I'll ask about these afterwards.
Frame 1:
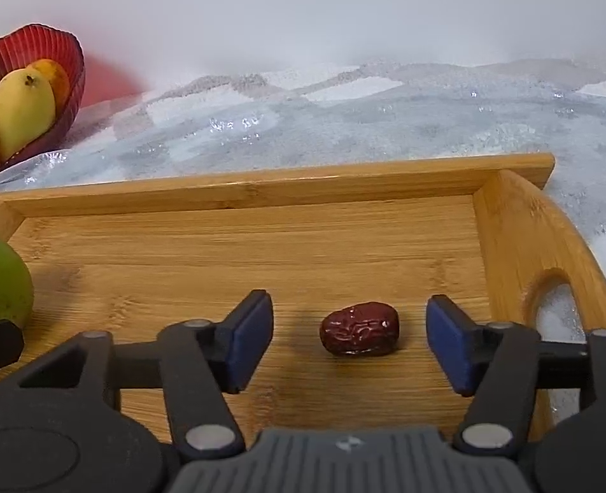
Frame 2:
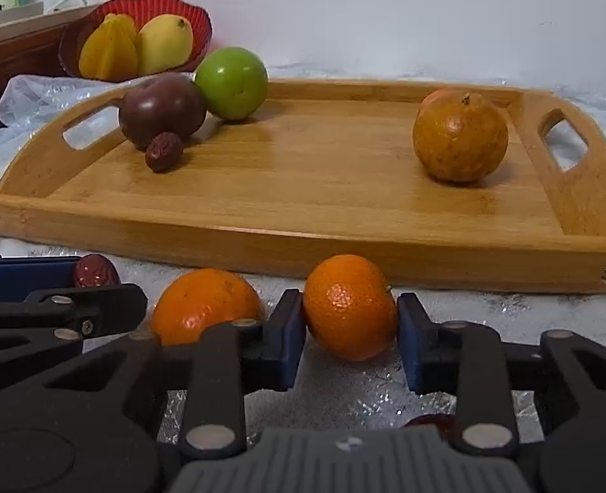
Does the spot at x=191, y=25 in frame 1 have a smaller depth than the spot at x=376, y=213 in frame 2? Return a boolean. false
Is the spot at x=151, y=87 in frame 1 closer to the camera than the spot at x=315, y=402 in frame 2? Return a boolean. false
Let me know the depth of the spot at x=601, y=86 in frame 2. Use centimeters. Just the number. 59.0
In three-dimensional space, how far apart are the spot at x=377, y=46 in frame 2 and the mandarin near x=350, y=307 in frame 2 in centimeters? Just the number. 61.6
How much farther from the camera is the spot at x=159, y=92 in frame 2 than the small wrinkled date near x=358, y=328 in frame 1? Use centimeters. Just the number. 14.4
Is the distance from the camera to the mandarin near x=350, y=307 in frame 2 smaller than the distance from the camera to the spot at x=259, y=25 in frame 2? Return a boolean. true
